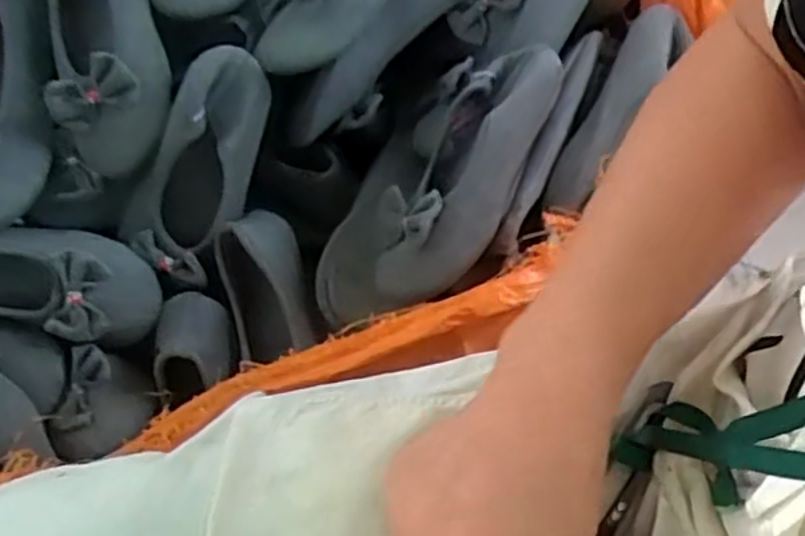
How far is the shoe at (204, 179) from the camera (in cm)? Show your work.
Edge pixels: (252, 57), (157, 270)
Real size across the line of sight: about 20.0 cm
Size in pixels = sqrt((252 - 157)^2 + (270 - 57)^2) = 233 px
Focal length: about 780 px
Distance = focal length * real size / size in pixels = 780 * 20.0 / 233 = 67.0 cm
